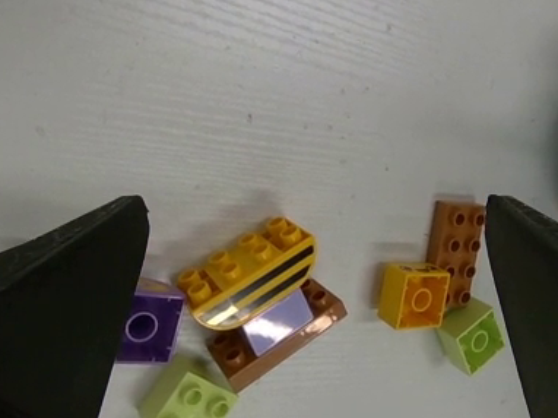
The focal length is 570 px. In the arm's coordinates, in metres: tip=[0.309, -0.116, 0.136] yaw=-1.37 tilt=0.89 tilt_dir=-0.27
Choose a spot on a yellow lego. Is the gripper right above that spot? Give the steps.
Yellow lego: pixel (244, 279)
Spot straight below the gripper: (185, 152)
Error right in the picture ~ 0.017 m
Error up in the picture ~ -0.053 m
Picture right, in the arm's axes = (cos(yaw), sin(yaw)) = (cos(-1.37), sin(-1.37)) = (0.199, -0.980)
Picture up, in the arm's axes = (-sin(yaw), cos(yaw)) = (0.980, 0.199)
Move = error right * picture right + error up * picture up = 0.017 * (0.199, -0.980) + (-0.053) * (0.980, 0.199) = (-0.049, -0.027) m
Target = tip + move = (0.309, -0.116) + (-0.049, -0.027) = (0.260, -0.143) m
Distance to move = sqrt((-0.049)**2 + (-0.027)**2) = 0.056 m
Lined up (within 0.02 m)? 0.056 >= 0.02, so no
